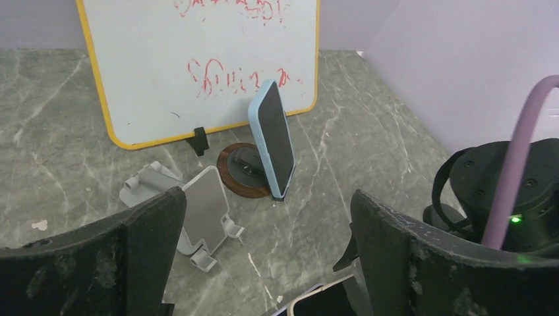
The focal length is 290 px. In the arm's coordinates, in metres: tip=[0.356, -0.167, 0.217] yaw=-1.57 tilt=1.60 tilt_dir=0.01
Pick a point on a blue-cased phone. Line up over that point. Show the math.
Blue-cased phone: pixel (266, 113)
Spot straight below the gripper: (197, 297)
Offset right in the image ≈ 0.024 m
Offset up in the image ≈ 0.166 m
Image right, in the arm's axes = (cos(yaw), sin(yaw)) = (cos(-1.57), sin(-1.57)) = (0.001, -1.000)
Image up, in the arm's axes = (-sin(yaw), cos(yaw)) = (1.000, 0.001)
Move = offset right × image right + offset up × image up = 0.024 × (0.001, -1.000) + 0.166 × (1.000, 0.001) = (0.166, -0.024) m
Target = tip + move = (0.356, -0.167) + (0.166, -0.024) = (0.522, -0.191) m
Length of the move = √(0.166² + (-0.024)²) = 0.168 m
Lined up to begin with (within 0.02 m)? 0.168 ≥ 0.02, so no
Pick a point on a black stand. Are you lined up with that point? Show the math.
Black stand: pixel (198, 141)
Spot straight below the gripper: (197, 297)
Offset right in the image ≈ -0.039 m
Offset up in the image ≈ 0.182 m
Image right, in the arm's axes = (cos(yaw), sin(yaw)) = (cos(-1.57), sin(-1.57)) = (0.001, -1.000)
Image up, in the arm's axes = (-sin(yaw), cos(yaw)) = (1.000, 0.001)
Move = offset right × image right + offset up × image up = -0.039 × (0.001, -1.000) + 0.182 × (1.000, 0.001) = (0.182, 0.039) m
Target = tip + move = (0.356, -0.167) + (0.182, 0.039) = (0.538, -0.128) m
Length of the move = √(0.182² + 0.039²) = 0.186 m
Lined up (within 0.02 m)? 0.186 ≥ 0.02, so no
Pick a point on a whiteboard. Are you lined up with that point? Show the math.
Whiteboard: pixel (185, 54)
Spot straight below the gripper: (197, 297)
Offset right in the image ≈ -0.082 m
Offset up in the image ≈ 0.245 m
Image right, in the arm's axes = (cos(yaw), sin(yaw)) = (cos(-1.57), sin(-1.57)) = (0.001, -1.000)
Image up, in the arm's axes = (-sin(yaw), cos(yaw)) = (1.000, 0.001)
Move = offset right × image right + offset up × image up = -0.082 × (0.001, -1.000) + 0.245 × (1.000, 0.001) = (0.245, 0.082) m
Target = tip + move = (0.356, -0.167) + (0.245, 0.082) = (0.601, -0.085) m
Length of the move = √(0.245² + 0.082²) = 0.258 m
Lined up (within 0.02 m)? 0.258 ≥ 0.02, so no
